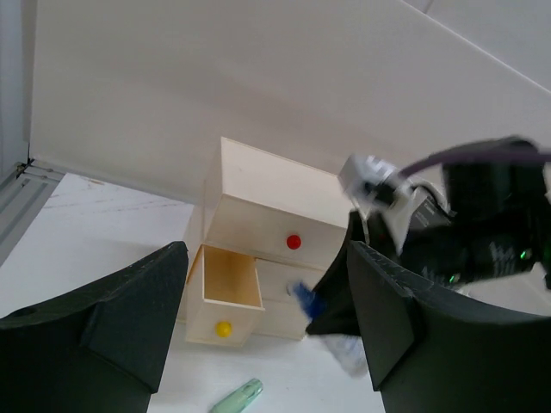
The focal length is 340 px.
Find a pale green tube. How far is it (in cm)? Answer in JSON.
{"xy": [242, 397], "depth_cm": 44.3}
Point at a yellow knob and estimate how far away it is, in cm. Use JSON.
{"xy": [222, 327], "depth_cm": 38.5}
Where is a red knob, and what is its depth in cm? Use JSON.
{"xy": [294, 241], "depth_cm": 44.2}
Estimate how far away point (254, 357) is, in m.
0.514
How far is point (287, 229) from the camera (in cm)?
43.5
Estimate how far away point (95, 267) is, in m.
0.524
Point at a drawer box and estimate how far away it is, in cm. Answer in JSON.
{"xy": [225, 310], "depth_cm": 37.5}
